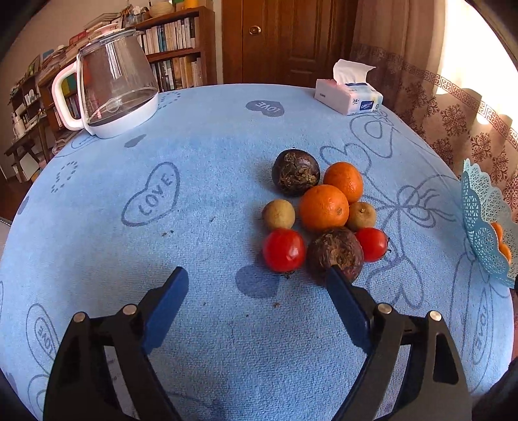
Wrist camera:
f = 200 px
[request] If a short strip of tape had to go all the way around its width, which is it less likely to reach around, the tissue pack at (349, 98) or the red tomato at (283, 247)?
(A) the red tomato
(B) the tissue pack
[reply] (B)
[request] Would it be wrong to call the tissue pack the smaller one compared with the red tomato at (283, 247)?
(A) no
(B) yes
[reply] (B)
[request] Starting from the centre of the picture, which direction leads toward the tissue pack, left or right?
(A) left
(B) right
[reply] (B)
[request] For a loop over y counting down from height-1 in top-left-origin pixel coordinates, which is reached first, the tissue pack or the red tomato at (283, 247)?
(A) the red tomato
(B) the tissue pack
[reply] (A)
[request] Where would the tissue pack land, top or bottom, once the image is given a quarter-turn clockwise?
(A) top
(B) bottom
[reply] (B)
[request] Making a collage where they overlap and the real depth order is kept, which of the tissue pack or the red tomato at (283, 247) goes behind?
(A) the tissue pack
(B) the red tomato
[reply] (A)
